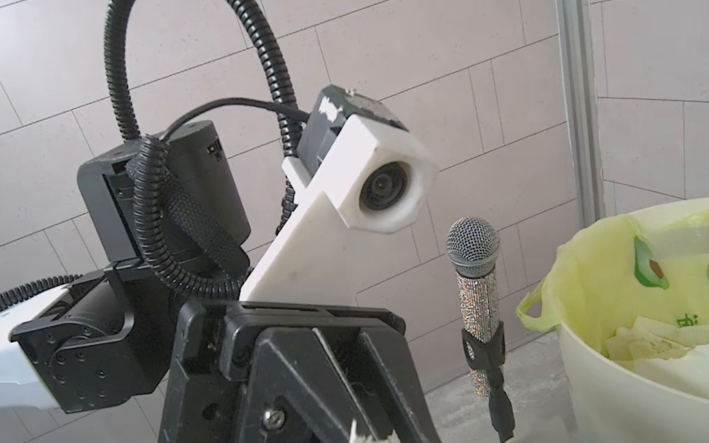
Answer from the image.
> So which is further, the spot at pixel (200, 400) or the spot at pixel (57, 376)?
spot at pixel (57, 376)
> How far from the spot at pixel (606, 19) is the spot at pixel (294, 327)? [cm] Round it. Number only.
68
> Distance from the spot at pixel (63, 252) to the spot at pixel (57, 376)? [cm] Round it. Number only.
45
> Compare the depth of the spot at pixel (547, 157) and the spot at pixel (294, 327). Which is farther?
spot at pixel (547, 157)
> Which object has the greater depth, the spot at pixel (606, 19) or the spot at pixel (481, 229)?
spot at pixel (606, 19)
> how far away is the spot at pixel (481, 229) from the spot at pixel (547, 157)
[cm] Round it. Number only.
43
